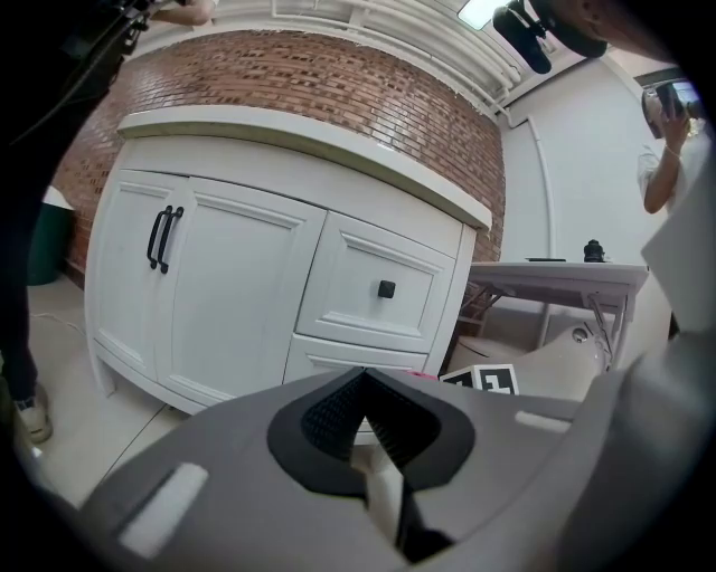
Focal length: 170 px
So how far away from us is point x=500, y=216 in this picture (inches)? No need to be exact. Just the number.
41

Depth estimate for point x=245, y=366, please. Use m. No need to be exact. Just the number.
0.26

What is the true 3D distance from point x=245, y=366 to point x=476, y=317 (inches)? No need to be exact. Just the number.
44

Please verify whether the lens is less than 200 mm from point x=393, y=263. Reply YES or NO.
NO

